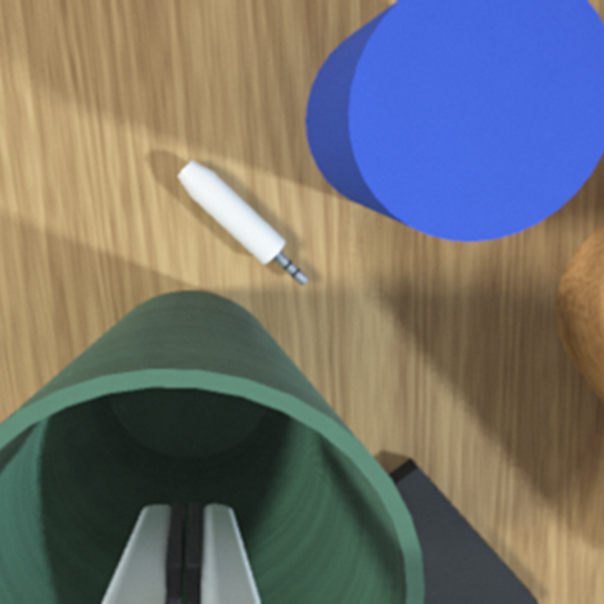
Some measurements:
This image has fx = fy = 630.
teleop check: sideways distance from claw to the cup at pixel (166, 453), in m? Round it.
left by 0.01

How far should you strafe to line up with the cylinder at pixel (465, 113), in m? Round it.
right by 0.06

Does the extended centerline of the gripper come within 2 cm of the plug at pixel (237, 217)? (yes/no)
No

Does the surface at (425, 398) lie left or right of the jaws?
right

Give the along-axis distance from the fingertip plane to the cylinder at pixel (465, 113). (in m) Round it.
0.03

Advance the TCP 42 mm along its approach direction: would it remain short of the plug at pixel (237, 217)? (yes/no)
Yes

